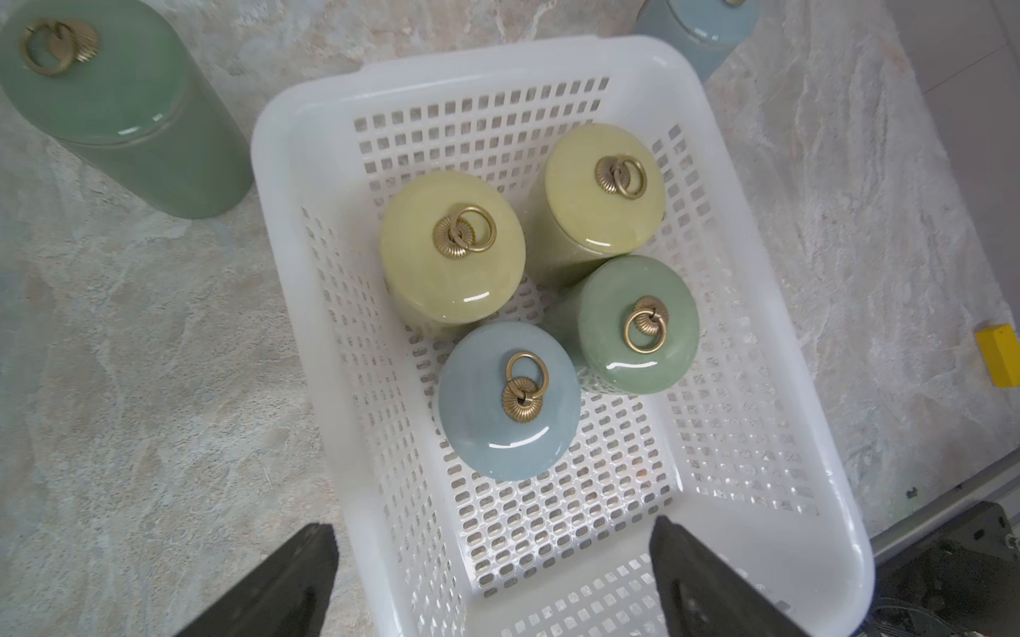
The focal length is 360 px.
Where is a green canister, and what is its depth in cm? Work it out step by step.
Pixel: (625, 326)
Opposite edges: (591, 273), (668, 387)
Size in pixels = sqrt((668 - 591)**2 + (387 - 273)**2) = 138 px
Actual size ~ 7.8 cm
Distance from the camera = focal length * actual size / size in pixels = 360 * 7.8 / 138 = 20.3 cm
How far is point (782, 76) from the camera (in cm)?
38.1
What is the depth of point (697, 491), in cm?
29.2
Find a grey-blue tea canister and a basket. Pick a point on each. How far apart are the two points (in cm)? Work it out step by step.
Grey-blue tea canister: at (508, 401), depth ~ 17.9 cm
Basket: at (483, 556), depth ~ 25.8 cm
Offset in the image plane ~ 12.0 cm
Depth offset = 25.8 - 17.9 = 7.9 cm
Straight-line distance = sqrt(offset in the image plane**2 + depth offset**2) = sqrt(12.0**2 + 7.9**2) = 14.4 cm
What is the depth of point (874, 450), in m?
0.347
